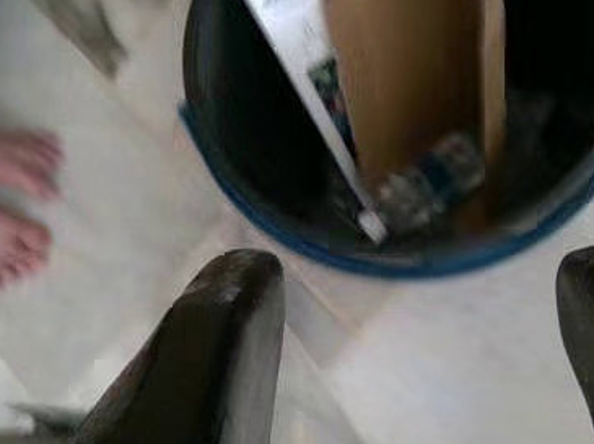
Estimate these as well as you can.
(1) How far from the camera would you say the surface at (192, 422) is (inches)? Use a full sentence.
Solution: Seen from the camera, the surface at (192, 422) lies at a depth of 2.4 inches.
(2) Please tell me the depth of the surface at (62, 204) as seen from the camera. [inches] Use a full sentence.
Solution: Seen from the camera, the surface at (62, 204) lies at a depth of 32.5 inches.
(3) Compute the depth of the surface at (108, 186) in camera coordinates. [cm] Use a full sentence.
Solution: In this image, the depth of the surface at (108, 186) is roughly 81.0 centimetres.
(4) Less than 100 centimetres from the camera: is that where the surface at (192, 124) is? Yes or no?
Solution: yes
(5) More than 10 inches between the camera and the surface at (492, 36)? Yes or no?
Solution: yes
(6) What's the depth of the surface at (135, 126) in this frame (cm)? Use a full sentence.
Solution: The estimated depth of the surface at (135, 126) from the camera is 81.4 centimetres.
